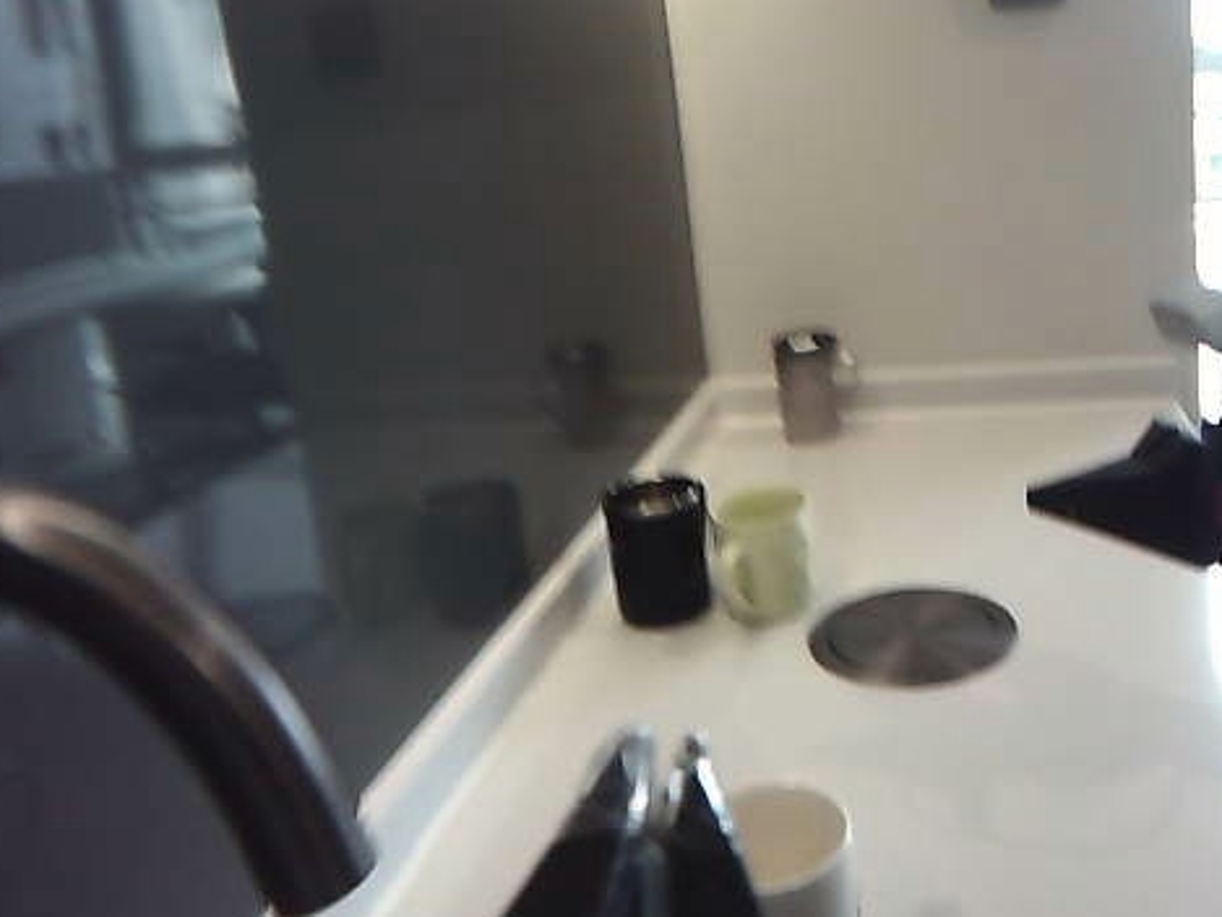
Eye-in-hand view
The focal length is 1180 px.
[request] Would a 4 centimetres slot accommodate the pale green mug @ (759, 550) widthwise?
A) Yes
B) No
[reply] B
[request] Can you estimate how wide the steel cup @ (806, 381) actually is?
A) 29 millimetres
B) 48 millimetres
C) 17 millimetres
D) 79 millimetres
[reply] D
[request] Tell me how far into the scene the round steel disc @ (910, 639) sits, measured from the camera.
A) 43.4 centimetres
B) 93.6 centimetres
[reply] B
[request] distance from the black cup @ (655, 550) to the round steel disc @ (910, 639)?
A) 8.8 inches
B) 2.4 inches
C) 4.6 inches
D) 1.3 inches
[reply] A
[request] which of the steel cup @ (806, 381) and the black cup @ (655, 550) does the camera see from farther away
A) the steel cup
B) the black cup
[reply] A
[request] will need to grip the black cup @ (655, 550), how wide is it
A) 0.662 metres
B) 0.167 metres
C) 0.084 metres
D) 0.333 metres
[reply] C
